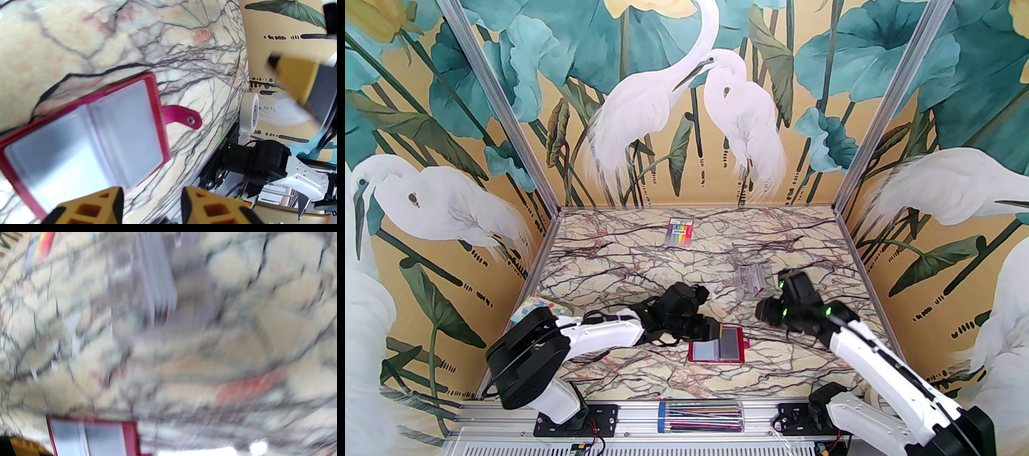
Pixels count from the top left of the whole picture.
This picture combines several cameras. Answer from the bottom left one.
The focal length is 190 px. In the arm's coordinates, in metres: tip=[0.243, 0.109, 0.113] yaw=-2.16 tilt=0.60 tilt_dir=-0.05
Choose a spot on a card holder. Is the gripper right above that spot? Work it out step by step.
Card holder: pixel (92, 447)
Where the gripper would land: (186, 408)
Gap right in the image: about -0.119 m
Gap up in the image: about -0.063 m
Image right, in the arm's axes = (cos(yaw), sin(yaw)) = (cos(-2.16), sin(-2.16)) = (-0.556, -0.831)
Image up, in the arm's axes = (-sin(yaw), cos(yaw)) = (0.831, -0.556)
Move = gap right * image right + gap up * image up = -0.119 * (-0.556, -0.831) + (-0.063) * (0.831, -0.556) = (0.014, 0.134) m
Goal = tip + move = (0.243, 0.109) + (0.014, 0.134) = (0.257, 0.243) m
Distance to move = sqrt(0.014^2 + 0.134^2) = 0.135 m
Lined up (within 0.02 m)? 0.135 >= 0.02, so no
